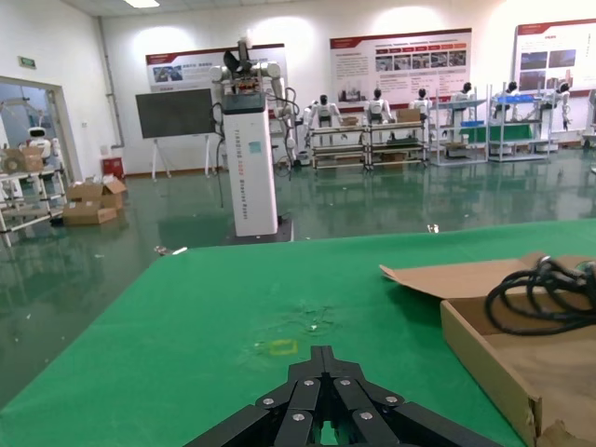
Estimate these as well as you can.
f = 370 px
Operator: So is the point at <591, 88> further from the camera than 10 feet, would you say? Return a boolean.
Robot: true
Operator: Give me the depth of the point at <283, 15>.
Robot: I'd say 18.6 feet.
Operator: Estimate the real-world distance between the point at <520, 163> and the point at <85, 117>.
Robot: The distance is about 21.5 feet.
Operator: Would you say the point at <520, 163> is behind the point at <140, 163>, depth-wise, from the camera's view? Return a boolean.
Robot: false
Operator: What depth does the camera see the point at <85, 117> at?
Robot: It's roughly 18.5 feet from the lens.
